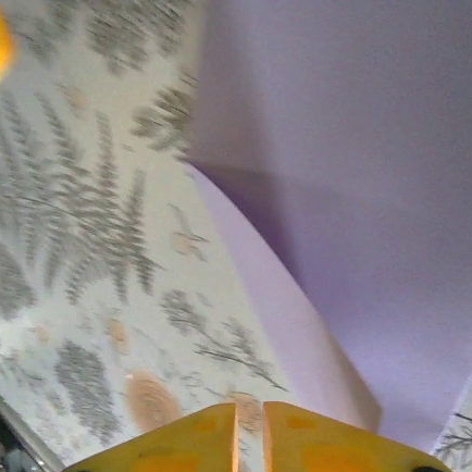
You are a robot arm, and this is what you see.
**Question:** Teleop question: on the wrist feed, do I drive up or down to aim at the paper at (406, 163)?
**Answer:** up

**Question:** How far must the end effector move forward until its tips are level with the paper at (406, 163)? Answer in inches. Roughly is fine. Leave out the unit.
**Answer:** 1

**Question:** The paper at (406, 163), left of the hand or right of it?
**Answer:** right

